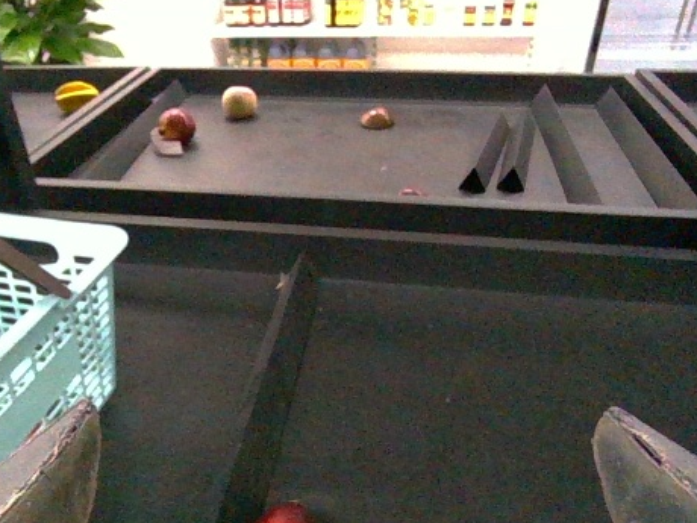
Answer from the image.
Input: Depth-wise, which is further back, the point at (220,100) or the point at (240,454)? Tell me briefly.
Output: The point at (220,100) is deeper.
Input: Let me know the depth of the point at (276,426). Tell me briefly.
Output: It's about 60.8 centimetres away.
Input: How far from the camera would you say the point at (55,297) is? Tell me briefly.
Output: I'd estimate 47.9 centimetres.
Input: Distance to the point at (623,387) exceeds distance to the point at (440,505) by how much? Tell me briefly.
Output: Estimated 14.6 centimetres.
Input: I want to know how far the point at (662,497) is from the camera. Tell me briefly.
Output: 8.4 centimetres from the camera.
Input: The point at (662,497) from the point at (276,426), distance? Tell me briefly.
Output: About 55.4 centimetres, straight-line.
